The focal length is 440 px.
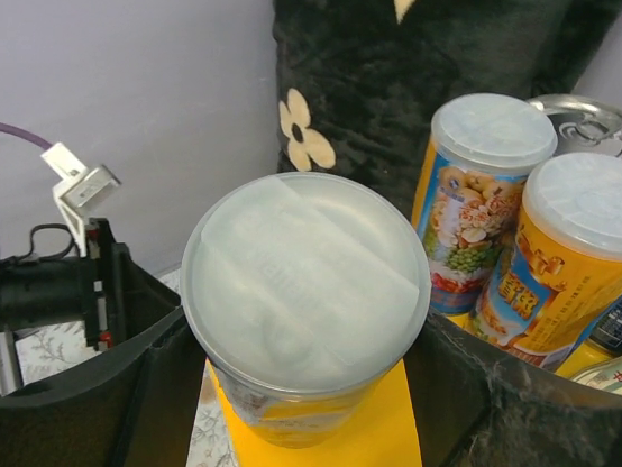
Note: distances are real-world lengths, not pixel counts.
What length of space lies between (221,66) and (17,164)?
12.34 inches

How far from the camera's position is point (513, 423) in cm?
6.5

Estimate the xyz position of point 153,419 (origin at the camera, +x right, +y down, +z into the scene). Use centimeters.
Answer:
(-3.3, 3.9, 9.0)

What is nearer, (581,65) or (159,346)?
(159,346)

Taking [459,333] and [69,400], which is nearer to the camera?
[69,400]

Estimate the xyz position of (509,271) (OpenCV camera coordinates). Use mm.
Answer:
(105, 20, 233)

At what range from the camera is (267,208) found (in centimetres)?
12.3

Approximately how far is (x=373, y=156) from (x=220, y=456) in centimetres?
44.0

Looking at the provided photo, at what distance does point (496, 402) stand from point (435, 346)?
0.03 meters

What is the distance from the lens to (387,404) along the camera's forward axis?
27.9cm

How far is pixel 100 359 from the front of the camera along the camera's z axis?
0.09 meters

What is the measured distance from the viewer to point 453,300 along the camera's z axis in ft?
1.01

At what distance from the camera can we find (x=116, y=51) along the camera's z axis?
0.57 m

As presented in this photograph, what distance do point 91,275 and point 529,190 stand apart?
0.32 m

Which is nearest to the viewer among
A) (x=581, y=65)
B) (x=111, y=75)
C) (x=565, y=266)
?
(x=565, y=266)

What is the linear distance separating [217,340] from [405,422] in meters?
0.21

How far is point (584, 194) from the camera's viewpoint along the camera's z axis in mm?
201

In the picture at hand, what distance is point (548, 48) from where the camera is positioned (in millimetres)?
414

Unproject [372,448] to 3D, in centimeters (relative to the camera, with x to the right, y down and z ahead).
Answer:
(3.7, 13.0, 26.1)

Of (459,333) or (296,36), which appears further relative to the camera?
(296,36)

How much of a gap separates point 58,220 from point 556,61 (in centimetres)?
68.5

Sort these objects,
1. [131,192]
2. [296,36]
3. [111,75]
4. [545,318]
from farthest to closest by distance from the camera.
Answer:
[131,192] > [111,75] > [296,36] > [545,318]

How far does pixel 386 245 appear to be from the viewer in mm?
119
